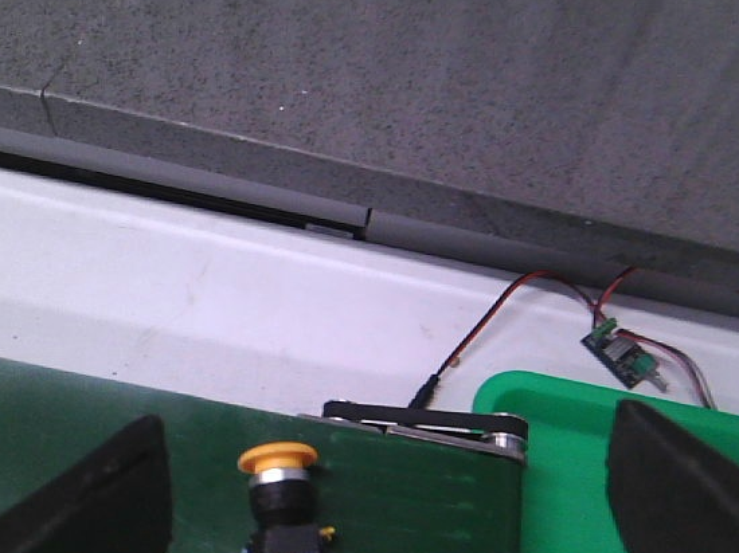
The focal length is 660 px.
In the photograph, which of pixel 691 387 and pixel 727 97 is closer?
pixel 691 387

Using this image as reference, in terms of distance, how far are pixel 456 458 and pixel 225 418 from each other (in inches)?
4.92

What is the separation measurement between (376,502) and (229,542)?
74 mm

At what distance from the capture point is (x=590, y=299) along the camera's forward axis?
0.515m

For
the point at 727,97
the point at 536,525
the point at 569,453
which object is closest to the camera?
the point at 536,525

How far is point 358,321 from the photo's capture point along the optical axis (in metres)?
0.477

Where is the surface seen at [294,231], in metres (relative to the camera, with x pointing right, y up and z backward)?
(-0.059, 0.035, -0.521)

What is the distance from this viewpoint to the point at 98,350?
0.439m

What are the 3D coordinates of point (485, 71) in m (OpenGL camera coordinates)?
(0.092, 0.162, -0.523)

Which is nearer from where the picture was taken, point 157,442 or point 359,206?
point 157,442

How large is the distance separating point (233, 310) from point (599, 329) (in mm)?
267

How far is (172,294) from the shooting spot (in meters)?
0.472

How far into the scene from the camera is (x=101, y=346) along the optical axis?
440 millimetres

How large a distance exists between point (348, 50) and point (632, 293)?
0.294 m

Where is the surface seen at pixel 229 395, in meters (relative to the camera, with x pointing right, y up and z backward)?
(-0.091, -0.077, -0.431)

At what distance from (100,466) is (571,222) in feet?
1.318

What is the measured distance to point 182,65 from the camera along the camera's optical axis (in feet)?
1.586

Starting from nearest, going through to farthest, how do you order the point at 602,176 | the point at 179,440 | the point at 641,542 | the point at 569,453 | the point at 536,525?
the point at 641,542, the point at 179,440, the point at 536,525, the point at 569,453, the point at 602,176

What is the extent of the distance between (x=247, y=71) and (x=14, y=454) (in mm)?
295

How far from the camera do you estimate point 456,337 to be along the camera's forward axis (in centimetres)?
48.0

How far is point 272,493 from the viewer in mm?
315

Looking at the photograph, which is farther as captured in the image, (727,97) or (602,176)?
(727,97)

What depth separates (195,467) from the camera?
33.7 cm
